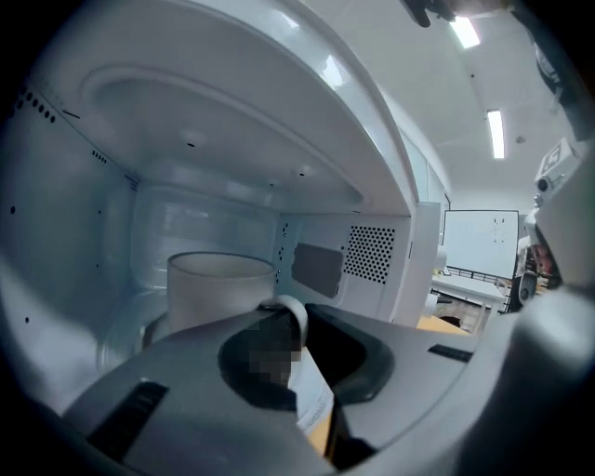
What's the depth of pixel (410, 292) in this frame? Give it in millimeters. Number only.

147

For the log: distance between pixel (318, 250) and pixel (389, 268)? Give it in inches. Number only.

4.4

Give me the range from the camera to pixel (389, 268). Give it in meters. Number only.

0.142

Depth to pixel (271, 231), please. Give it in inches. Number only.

12.4

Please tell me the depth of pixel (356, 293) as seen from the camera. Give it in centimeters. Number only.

16.6

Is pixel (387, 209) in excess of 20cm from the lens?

No

